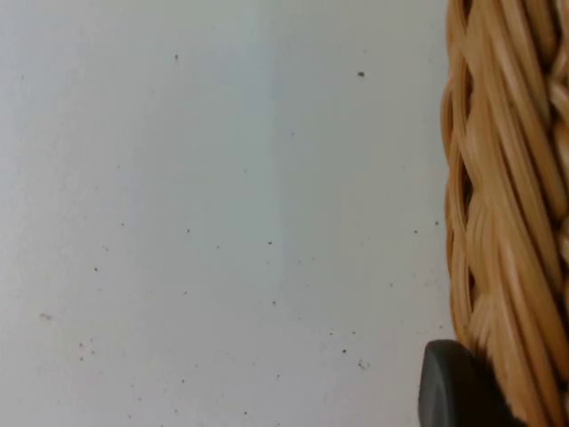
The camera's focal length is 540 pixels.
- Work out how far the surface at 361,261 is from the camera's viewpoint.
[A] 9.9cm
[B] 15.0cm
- B
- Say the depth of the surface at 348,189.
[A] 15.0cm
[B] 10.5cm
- A
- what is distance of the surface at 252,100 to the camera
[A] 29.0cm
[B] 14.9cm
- B
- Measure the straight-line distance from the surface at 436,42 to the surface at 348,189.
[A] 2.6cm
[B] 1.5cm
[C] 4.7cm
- C
